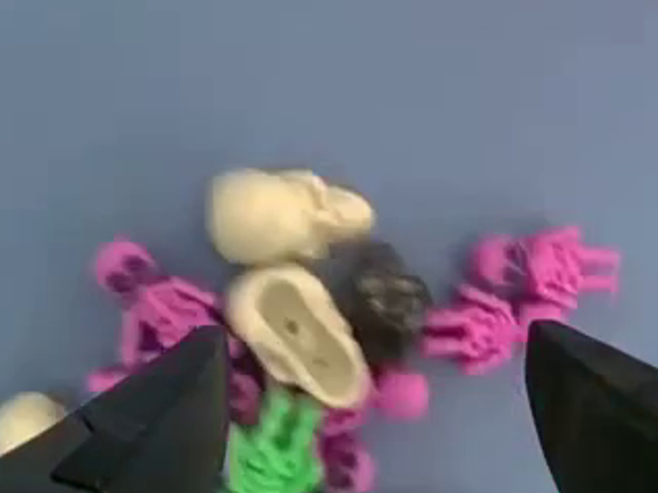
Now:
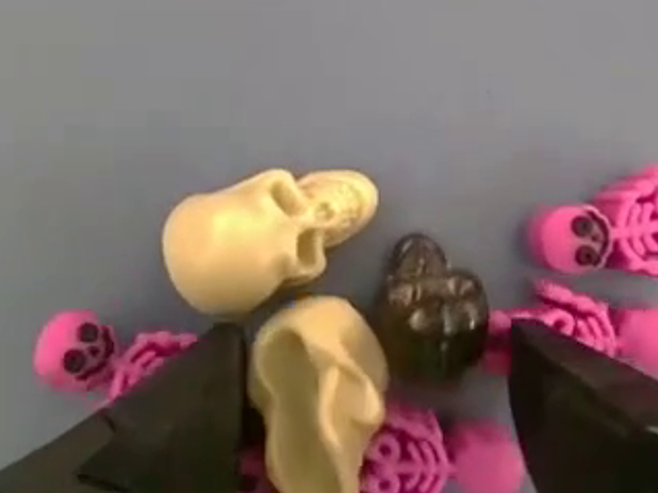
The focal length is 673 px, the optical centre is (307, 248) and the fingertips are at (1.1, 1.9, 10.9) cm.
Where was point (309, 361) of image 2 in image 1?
[300, 307]
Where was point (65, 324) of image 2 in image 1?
[118, 250]
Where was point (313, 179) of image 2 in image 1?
[329, 188]
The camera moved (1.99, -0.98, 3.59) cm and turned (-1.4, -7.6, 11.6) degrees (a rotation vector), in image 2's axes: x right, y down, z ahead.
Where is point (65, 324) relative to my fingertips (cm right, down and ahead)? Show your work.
Match in image 1: (118, 250)
Lens distortion: small
With the camera's turn undone = (118, 250) rotated by (1.4, 7.6, -11.6) degrees = (213, 262)
Shift in x = 213 - 65 = 148 px
Pixels from centre = 213 - 307 = -94 px
Depth = (focal length · move right - pixels from centre · move ahead) / shift = (673 · 1.99 - (-94) · 3.59) / 148 = (1339.27 - (-337.46)) / 148 = 1676.73 / 148 = 11.3 cm
Right of the camera = (x - centre x) · depth / focal length = (65 - 307) · 11.3 / 673 = -4.1 cm
Down from the camera = (y - centre y) · depth / focal length = (324 - 248) · 11.3 / 673 = 1.3 cm
From the fingertips = (right, down, depth) - fingertips = (-4.1, 1.3, 11.3) - (1.1, 1.9, 10.9) = (-5.2, -0.6, 0.4) cm
Between the fingers? no
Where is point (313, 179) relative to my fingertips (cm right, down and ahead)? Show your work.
Match in image 1: (329, 188)
Lens distortion: small
With the camera's turn undone = (329, 188) rotated by (1.4, 7.6, -11.6) degrees = (404, 158)
Shift in x = 404 - 313 = 91 px
Pixels from centre = 404 - 307 = 97 px
Depth = (focal length · move right - pixels from centre · move ahead) / shift = (673 · 1.99 - 97 · 3.59) / 91 = (1339.27 - 348.23) / 91 = 991.04 / 91 = 10.9 cm
Right of the camera = (x - centre x) · depth / focal length = (313 - 307) · 10.9 / 673 = 0.1 cm
Down from the camera = (y - centre y) · depth / focal length = (179 - 248) · 10.9 / 673 = -1.1 cm
From the fingertips = (right, down, depth) - fingertips = (0.1, -1.1, 10.9) - (1.1, 1.9, 10.9) = (-1.0, -3.0, 0.0) cm
Between the fingers? no
